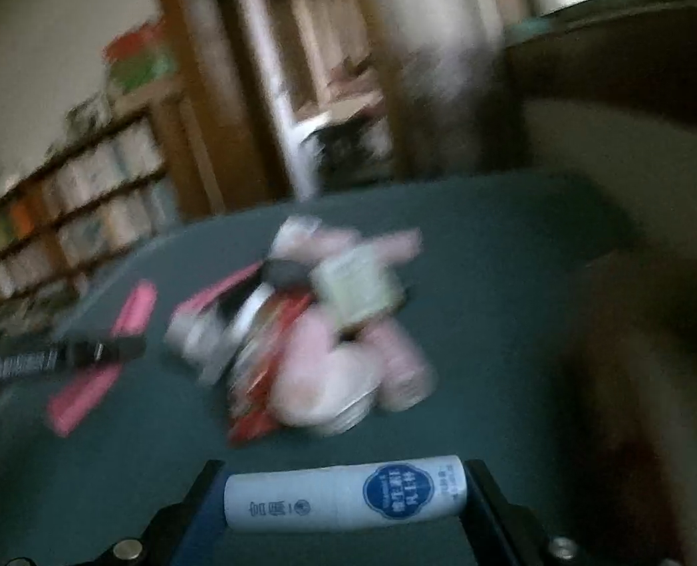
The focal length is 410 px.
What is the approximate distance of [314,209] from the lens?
60.8 cm

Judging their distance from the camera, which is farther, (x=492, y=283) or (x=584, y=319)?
(x=492, y=283)

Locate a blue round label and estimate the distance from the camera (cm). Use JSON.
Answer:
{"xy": [398, 491], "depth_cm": 9.7}

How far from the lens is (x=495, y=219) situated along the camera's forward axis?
1.460 ft

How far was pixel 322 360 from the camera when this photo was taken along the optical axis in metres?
0.25

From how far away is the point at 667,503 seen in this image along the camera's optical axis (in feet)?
0.31

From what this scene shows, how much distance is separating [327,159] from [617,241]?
119.05 inches

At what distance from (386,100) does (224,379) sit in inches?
25.41

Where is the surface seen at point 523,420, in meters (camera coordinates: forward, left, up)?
(0.201, -0.096, -0.072)

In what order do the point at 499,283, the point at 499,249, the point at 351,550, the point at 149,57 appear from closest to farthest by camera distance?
the point at 351,550, the point at 499,283, the point at 499,249, the point at 149,57

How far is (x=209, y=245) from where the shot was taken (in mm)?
596

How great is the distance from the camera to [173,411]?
0.907ft

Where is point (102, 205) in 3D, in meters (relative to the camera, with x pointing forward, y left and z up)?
(1.483, 1.012, 0.369)

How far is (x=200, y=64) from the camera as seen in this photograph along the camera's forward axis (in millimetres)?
1349

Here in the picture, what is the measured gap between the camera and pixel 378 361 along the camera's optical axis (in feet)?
0.80

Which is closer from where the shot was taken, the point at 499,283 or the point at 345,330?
the point at 345,330

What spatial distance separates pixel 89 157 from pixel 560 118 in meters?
1.63

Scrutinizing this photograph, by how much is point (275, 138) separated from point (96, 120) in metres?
1.33
